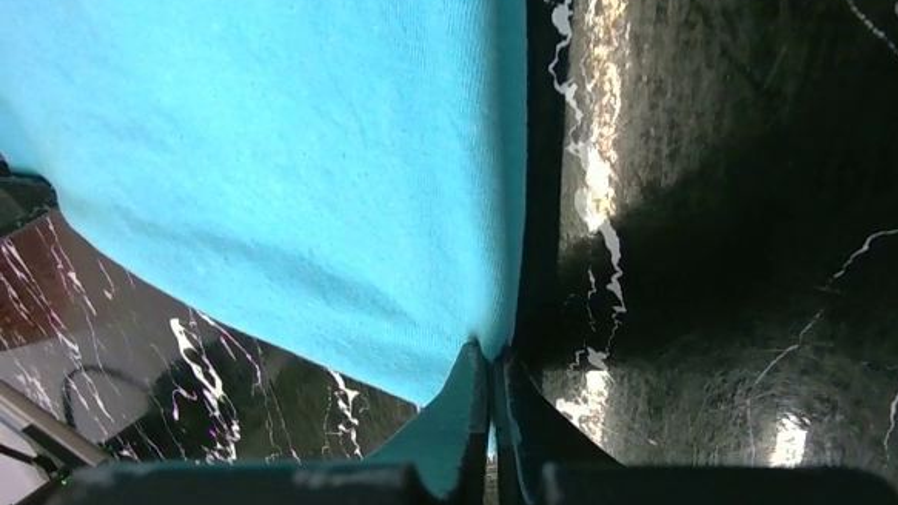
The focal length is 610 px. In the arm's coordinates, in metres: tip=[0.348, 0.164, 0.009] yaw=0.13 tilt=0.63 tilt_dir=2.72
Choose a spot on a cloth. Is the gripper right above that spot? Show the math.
Cloth: at (265, 99)
Where the gripper would land: (499, 349)
Gap right in the image ~ -0.055 m
Gap up in the image ~ 0.058 m
Image right, in the arm's axes = (cos(yaw), sin(yaw)) = (cos(0.13), sin(0.13)) = (0.992, 0.130)
Image up, in the arm's axes = (-sin(yaw), cos(yaw)) = (-0.130, 0.992)
Move = gap right * image right + gap up * image up = -0.055 * (0.992, 0.130) + 0.058 * (-0.130, 0.992) = (-0.062, 0.050) m
Goal = tip + move = (0.348, 0.164) + (-0.062, 0.050) = (0.286, 0.214) m
Length of the move = sqrt((-0.062)**2 + 0.050**2) = 0.080 m
Lined up (within 0.02 m)? 0.080 >= 0.02, so no
